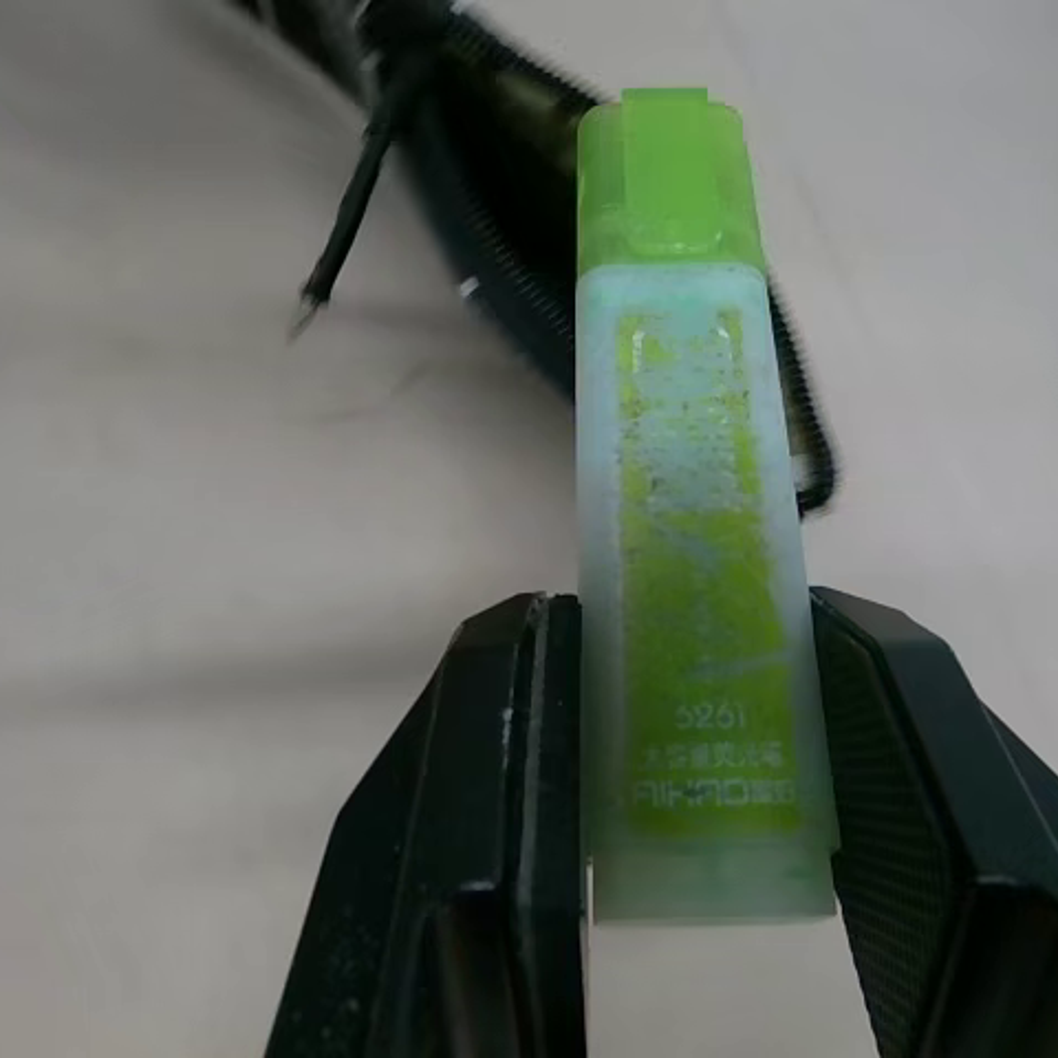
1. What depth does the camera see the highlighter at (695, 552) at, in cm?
9.1
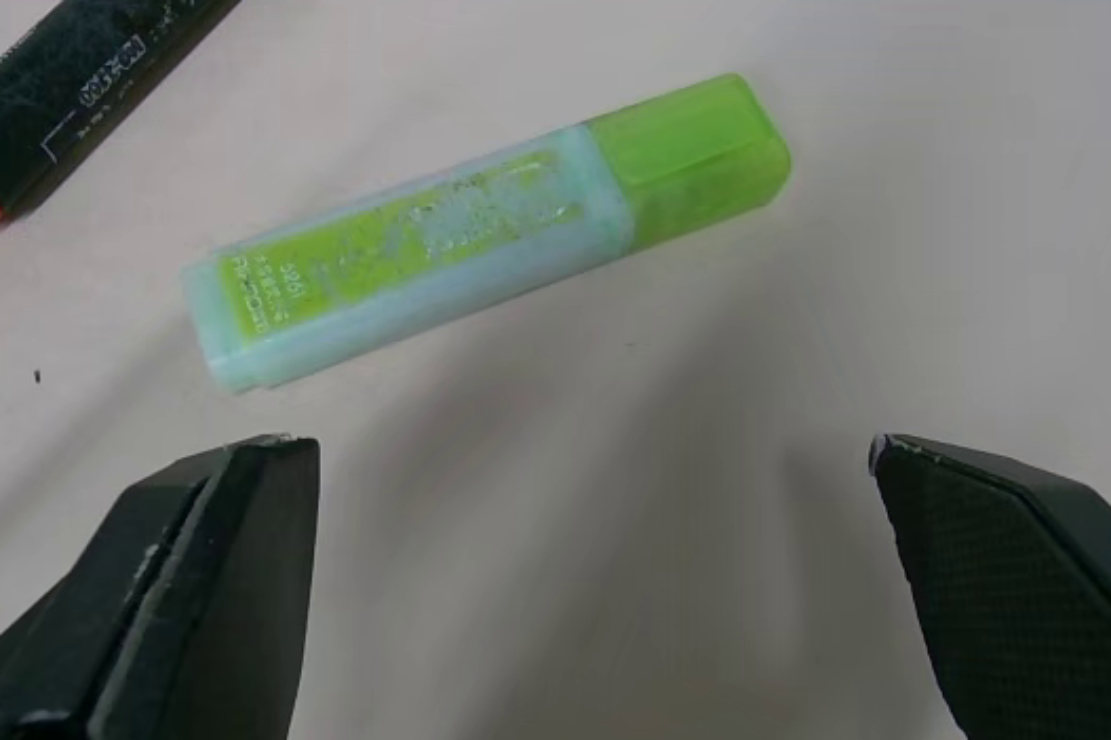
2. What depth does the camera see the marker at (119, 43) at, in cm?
14.6
